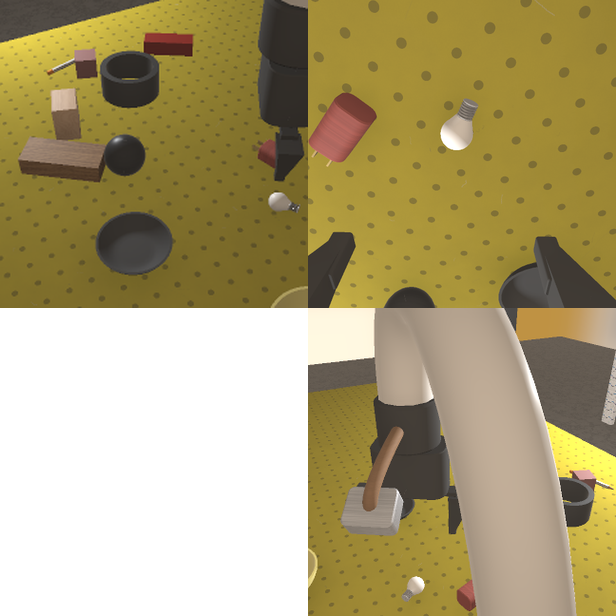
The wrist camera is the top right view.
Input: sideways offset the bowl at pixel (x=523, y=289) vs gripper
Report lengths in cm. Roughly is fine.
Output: right: 8 cm
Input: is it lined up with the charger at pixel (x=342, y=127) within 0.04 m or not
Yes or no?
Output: no
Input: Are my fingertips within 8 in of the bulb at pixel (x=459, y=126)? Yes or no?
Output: yes
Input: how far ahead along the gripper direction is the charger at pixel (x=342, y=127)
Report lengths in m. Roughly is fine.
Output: 0.08 m
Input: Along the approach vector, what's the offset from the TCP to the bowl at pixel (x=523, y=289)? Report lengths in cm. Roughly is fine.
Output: 9 cm
